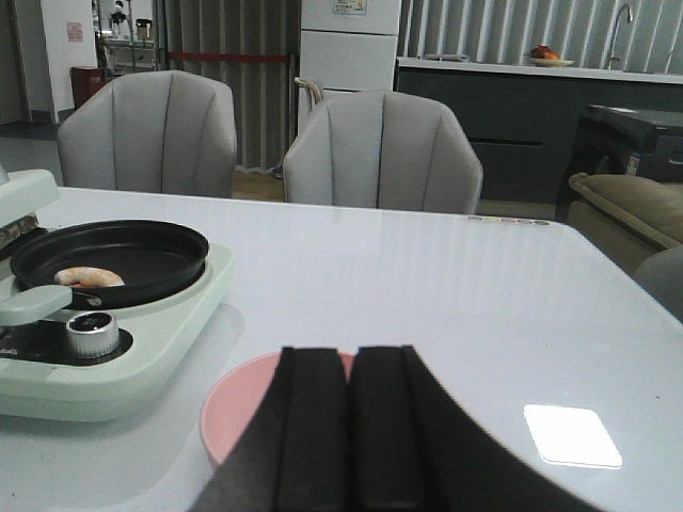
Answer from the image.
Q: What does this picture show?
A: A robot gripper reaches over a white table that holds a portable stove with a pan on it and a round dish, with padded chairs and a kitchen area behind.
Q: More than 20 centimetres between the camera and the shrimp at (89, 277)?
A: Yep
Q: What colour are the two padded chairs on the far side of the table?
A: The two chairs are grey.
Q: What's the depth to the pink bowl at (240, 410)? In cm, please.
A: 34.3 centimetres
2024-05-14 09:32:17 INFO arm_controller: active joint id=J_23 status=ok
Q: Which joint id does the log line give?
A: The log line gives the joint id J_23.
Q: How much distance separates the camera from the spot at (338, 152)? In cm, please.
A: 120.1 centimetres
